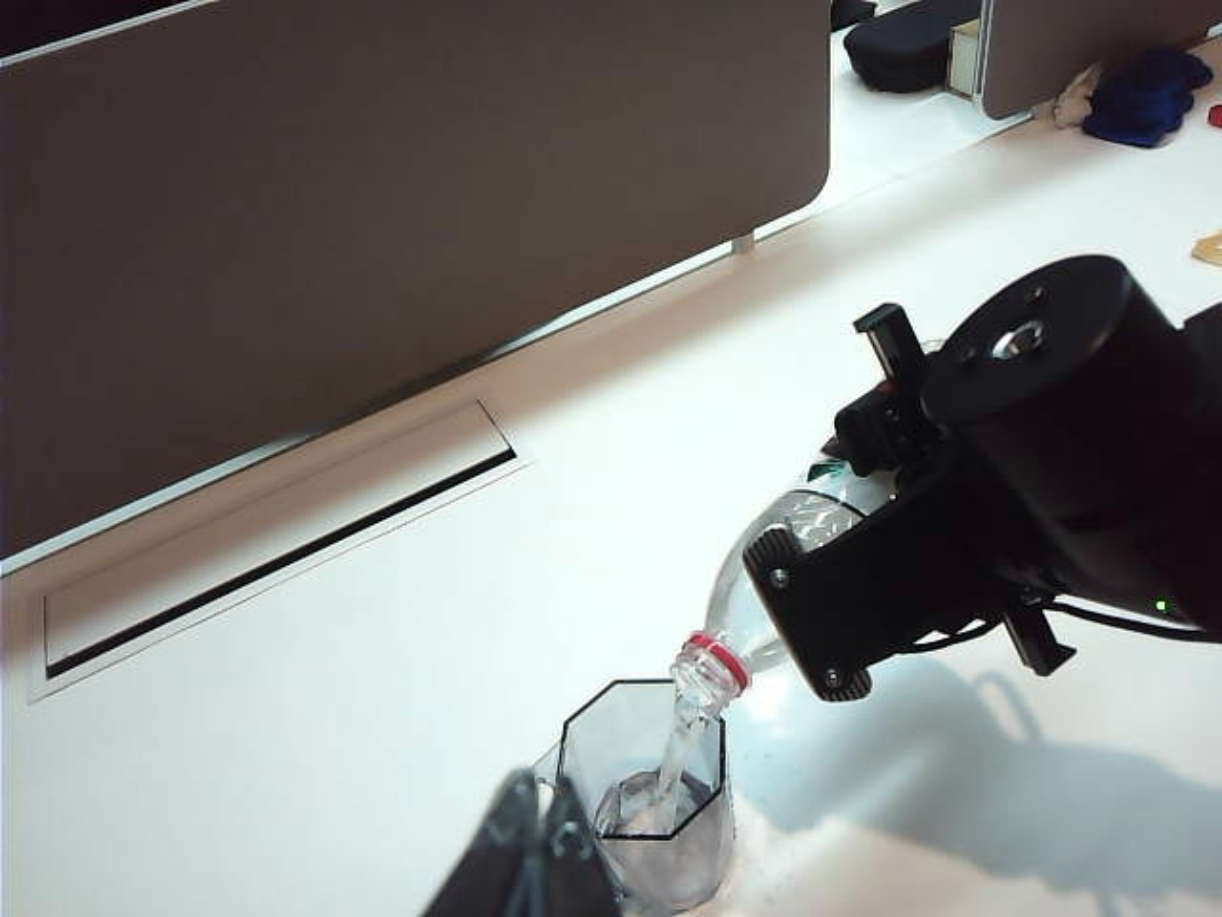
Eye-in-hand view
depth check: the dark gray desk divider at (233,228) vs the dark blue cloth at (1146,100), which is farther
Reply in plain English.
Between the dark gray desk divider at (233,228) and the dark blue cloth at (1146,100), the greater distance from the camera belongs to the dark blue cloth.
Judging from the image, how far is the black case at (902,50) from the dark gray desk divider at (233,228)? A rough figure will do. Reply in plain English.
From the black case at (902,50) to the dark gray desk divider at (233,228) it is 846mm.
